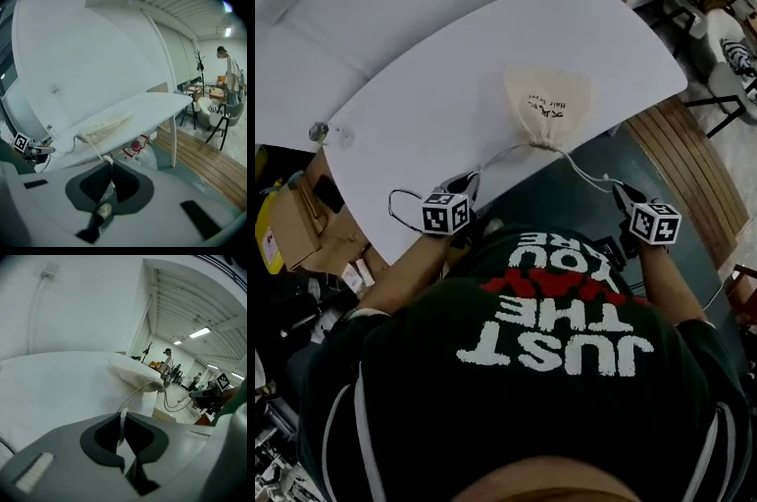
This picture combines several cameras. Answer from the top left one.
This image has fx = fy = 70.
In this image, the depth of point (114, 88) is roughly 0.836m.
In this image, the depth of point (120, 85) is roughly 0.859m.
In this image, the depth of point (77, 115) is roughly 0.744m.
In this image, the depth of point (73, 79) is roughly 0.603m.
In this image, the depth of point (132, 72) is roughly 0.873m.
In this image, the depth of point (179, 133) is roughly 1.273m.
